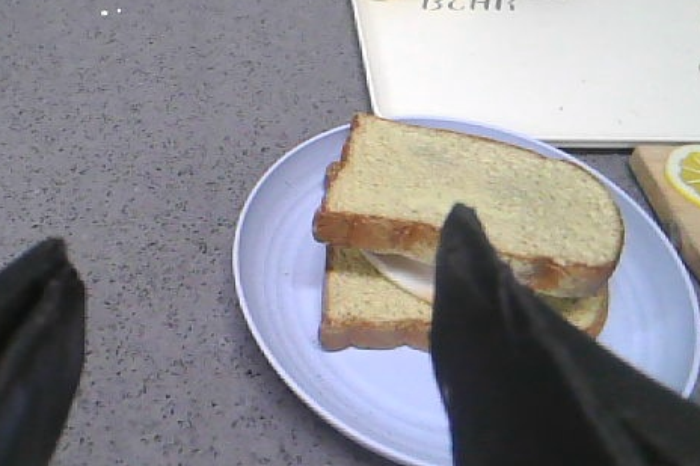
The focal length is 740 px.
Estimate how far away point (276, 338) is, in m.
0.35
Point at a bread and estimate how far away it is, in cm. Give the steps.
Pixel: (546, 210)
Edges: (327, 172), (622, 240)
Span in pixels = sqrt((622 - 327)^2 + (240 - 172)^2) = 303 px
Real span: about 14.3 cm
Depth = focal length * real span / span in pixels = 740 * 14.3 / 303 = 34.9 cm
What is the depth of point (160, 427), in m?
0.33
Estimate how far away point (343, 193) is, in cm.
35.5
